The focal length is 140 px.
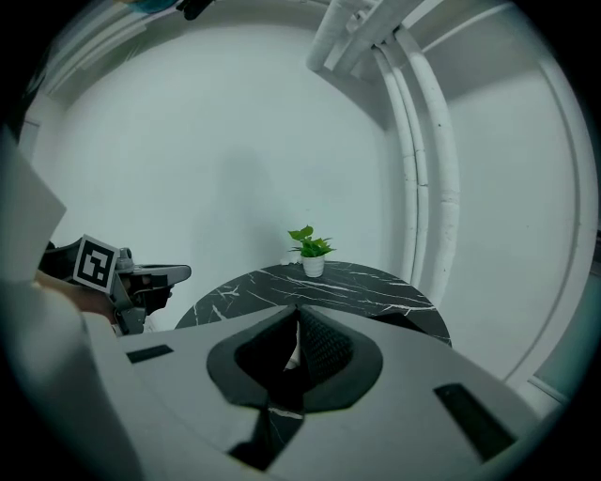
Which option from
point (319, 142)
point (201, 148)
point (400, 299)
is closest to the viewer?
point (400, 299)

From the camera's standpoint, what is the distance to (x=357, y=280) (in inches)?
20.87

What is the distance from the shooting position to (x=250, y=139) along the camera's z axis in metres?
0.617

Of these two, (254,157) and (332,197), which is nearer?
(254,157)

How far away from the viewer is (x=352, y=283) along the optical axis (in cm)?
51.4

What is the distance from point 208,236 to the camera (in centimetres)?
65.7

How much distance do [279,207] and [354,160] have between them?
1.760 ft

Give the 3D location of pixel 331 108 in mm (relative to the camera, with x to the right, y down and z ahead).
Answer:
(189, -792, 672)

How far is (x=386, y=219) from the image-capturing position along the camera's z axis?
89.0cm

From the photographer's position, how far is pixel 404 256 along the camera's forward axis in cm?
62.5

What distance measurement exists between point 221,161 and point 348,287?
817mm

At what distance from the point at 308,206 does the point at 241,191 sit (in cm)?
35.5

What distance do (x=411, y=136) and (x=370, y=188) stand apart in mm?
392

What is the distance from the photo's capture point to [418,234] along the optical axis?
0.546m

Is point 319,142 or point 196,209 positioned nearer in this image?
point 196,209

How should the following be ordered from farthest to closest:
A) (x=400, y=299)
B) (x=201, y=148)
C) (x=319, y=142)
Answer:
(x=319, y=142)
(x=201, y=148)
(x=400, y=299)

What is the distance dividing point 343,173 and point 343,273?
1.842 feet

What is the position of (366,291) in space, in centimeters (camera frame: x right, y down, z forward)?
(22.7, 18.2, 44.6)

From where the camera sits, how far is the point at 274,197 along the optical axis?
2.312 feet

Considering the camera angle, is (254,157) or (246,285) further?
(254,157)

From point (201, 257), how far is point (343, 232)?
0.815 metres

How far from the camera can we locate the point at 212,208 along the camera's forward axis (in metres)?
0.639

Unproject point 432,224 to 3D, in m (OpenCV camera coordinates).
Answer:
(0.566, -0.059, 0.479)
